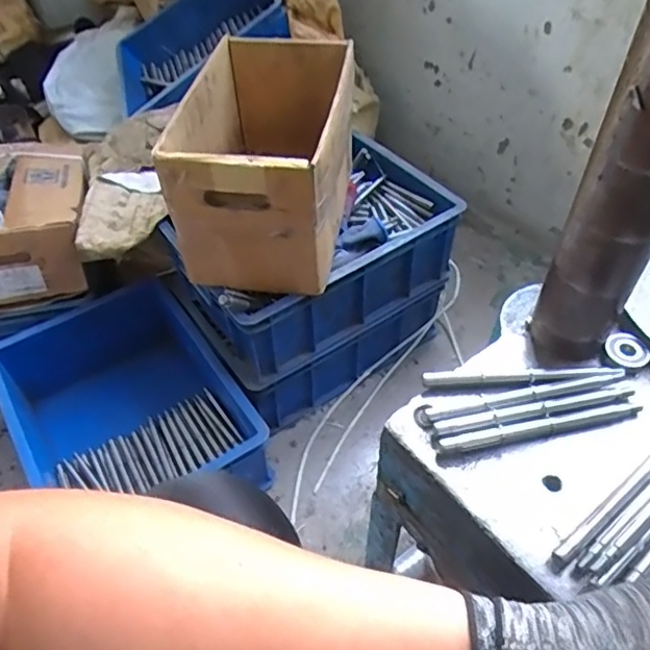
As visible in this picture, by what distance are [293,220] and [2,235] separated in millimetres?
486

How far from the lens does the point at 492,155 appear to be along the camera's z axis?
4.009 ft

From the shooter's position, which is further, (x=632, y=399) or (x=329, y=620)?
(x=632, y=399)

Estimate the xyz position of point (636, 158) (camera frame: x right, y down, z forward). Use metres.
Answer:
(0.193, -0.103, 0.362)

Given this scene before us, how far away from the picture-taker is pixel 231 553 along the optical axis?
0.289m

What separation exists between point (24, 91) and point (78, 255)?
2.930 feet

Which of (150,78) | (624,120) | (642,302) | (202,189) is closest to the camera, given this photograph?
(624,120)

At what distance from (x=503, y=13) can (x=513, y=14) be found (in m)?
0.021

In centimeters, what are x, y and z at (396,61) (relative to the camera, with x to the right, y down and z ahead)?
(16.5, -60.7, 134.6)

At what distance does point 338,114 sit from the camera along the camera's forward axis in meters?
0.700

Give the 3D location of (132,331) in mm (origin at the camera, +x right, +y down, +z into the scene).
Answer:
(-325, 11, 986)

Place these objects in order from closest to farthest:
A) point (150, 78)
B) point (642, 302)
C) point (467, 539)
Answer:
point (467, 539), point (642, 302), point (150, 78)

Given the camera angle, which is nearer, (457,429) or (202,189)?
(457,429)

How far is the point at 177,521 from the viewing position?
0.303m

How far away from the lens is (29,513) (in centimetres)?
29.5

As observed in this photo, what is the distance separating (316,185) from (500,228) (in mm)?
748

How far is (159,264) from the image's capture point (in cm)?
99.2

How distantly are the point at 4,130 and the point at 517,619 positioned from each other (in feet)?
4.823

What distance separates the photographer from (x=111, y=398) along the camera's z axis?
3.302 ft

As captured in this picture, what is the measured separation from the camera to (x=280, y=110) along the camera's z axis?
905 millimetres

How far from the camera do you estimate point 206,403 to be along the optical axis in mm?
904

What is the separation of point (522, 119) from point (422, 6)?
0.317 m

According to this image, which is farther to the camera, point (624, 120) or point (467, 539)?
point (467, 539)
